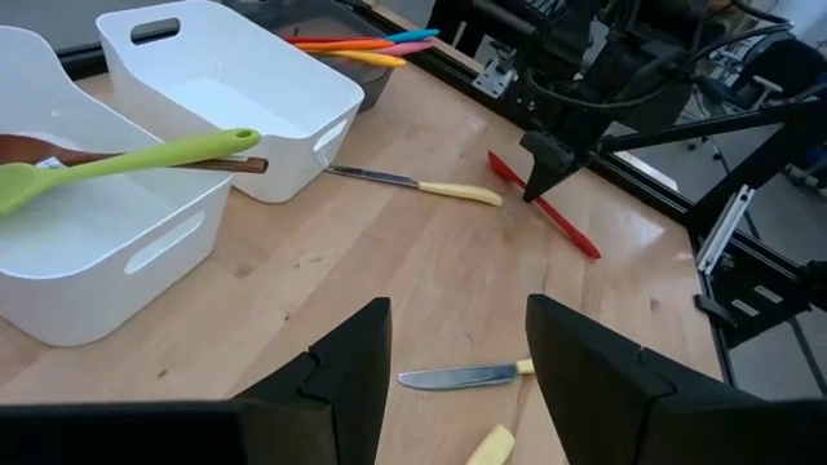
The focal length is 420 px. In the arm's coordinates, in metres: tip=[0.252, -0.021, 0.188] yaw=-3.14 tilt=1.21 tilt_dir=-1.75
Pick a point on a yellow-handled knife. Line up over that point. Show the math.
Yellow-handled knife: pixel (455, 379)
Where the gripper would land: below the picture
Gap right in the picture ≈ 0.106 m
Gap up in the picture ≈ 0.092 m
Picture right, in the arm's axes = (cos(yaw), sin(yaw)) = (cos(-3.14), sin(-3.14)) = (-1.000, -0.002)
Picture up, in the arm's axes = (-sin(yaw), cos(yaw)) = (0.002, -1.000)
Move = gap right * picture right + gap up * picture up = 0.106 * (-1.000, -0.002) + 0.092 * (0.002, -1.000) = (-0.106, -0.092) m
Goal = tip + move = (0.252, -0.021) + (-0.106, -0.092) = (0.146, -0.113) m
Distance to move = sqrt((-0.106)^2 + (-0.092)^2) = 0.140 m
Lined up before moving (within 0.02 m)? 0.140 >= 0.02, so no
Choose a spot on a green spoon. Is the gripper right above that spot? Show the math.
Green spoon: pixel (123, 163)
Where the gripper would land: below the picture
Gap right in the picture ≈ -0.153 m
Gap up in the picture ≈ 0.153 m
Picture right, in the arm's axes = (cos(yaw), sin(yaw)) = (cos(-3.14), sin(-3.14)) = (-1.000, -0.002)
Picture up, in the arm's axes = (-sin(yaw), cos(yaw)) = (0.002, -1.000)
Move = gap right * picture right + gap up * picture up = -0.153 * (-1.000, -0.002) + 0.153 * (0.002, -1.000) = (0.153, -0.153) m
Goal = tip + move = (0.252, -0.021) + (0.153, -0.153) = (0.405, -0.174) m
Distance to move = sqrt(0.153^2 + (-0.153)^2) = 0.216 m
Lined up (within 0.02 m)? 0.216 >= 0.02, so no
